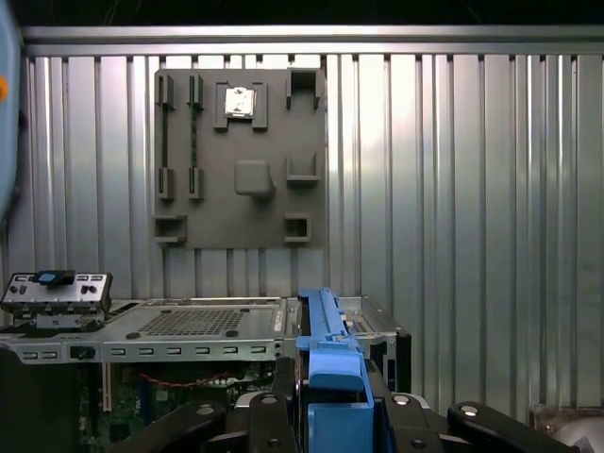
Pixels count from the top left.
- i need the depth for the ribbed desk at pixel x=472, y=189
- 46.3 centimeters
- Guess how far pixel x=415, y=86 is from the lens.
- 46.0 centimeters
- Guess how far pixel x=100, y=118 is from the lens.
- 45.3 centimeters
